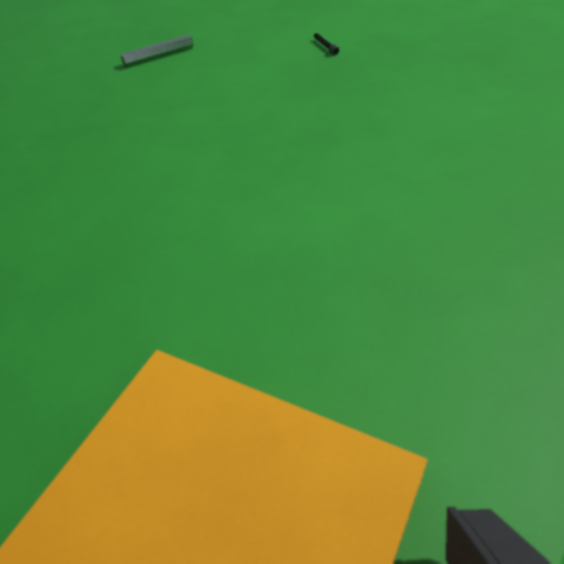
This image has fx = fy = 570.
Prompt: What lateral correction lines the TCP up with the point at (464,465), in cm? Answer in a sentence.
Response: Seen from the wrist camera, the point at (464,465) is offset from the fingertips by 6.0 centimetres right.

Prompt: What lateral correction lines the TCP up with the bolt at (327,45), in cm? Answer in a sentence.
Response: Seen from the wrist camera, the bolt at (327,45) is offset from the fingertips by 6.0 centimetres right.

Prompt: What lateral correction lines the TCP up with the tile at (219,483), in cm? Answer in a sentence.
Response: Seen from the wrist camera, the tile at (219,483) is offset from the fingertips by 0.7 centimetres right.

Prompt: What lateral correction lines the TCP up with the driver bit at (156,51), in cm? Answer in a sentence.
Response: Seen from the wrist camera, the driver bit at (156,51) is offset from the fingertips by 2.6 centimetres left.

Prompt: What lateral correction lines the TCP up with the point at (550,343), in cm? Answer in a sentence.
Response: Seen from the wrist camera, the point at (550,343) is offset from the fingertips by 9.1 centimetres right.

